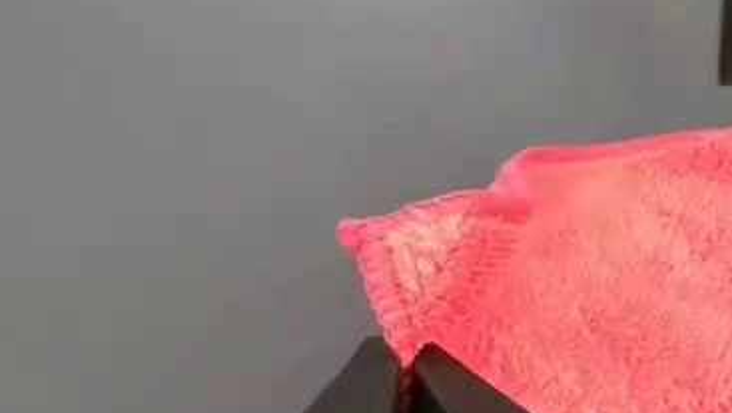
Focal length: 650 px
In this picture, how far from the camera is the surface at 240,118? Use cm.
It's roughly 24.9 centimeters from the lens.
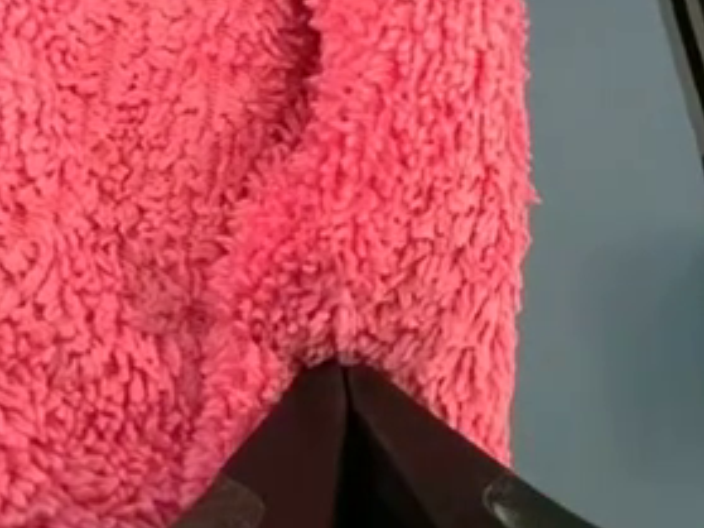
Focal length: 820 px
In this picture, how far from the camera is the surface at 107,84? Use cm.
It's roughly 11.2 centimeters from the lens.
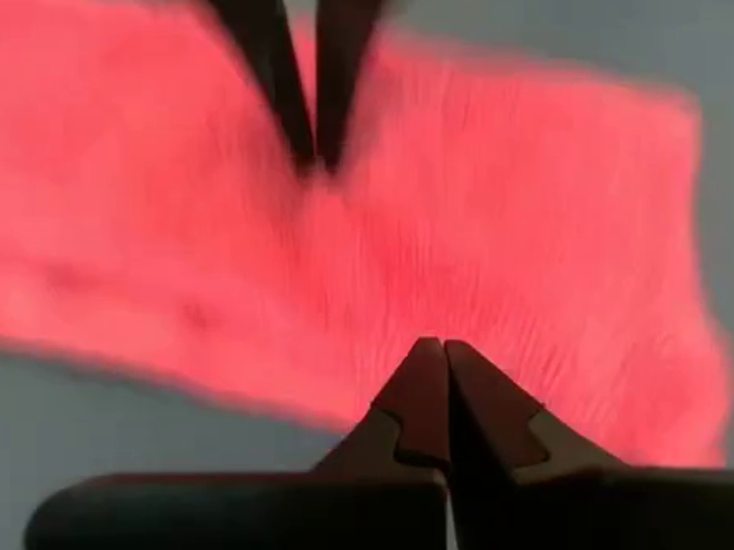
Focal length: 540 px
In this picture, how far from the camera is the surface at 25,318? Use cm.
It's roughly 17.1 centimeters from the lens.
